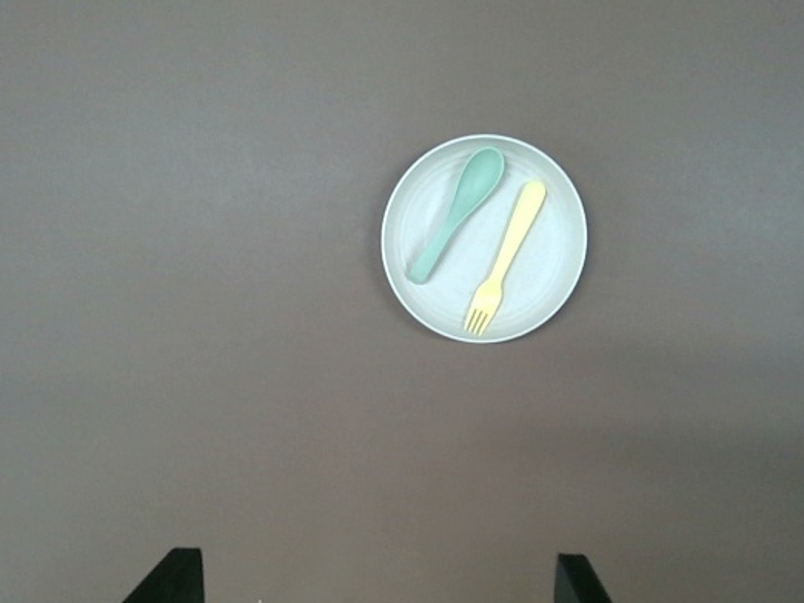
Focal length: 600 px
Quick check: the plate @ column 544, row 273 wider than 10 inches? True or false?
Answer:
false
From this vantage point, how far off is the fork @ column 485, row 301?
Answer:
about 23.9 inches
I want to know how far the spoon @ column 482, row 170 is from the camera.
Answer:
about 22.7 inches
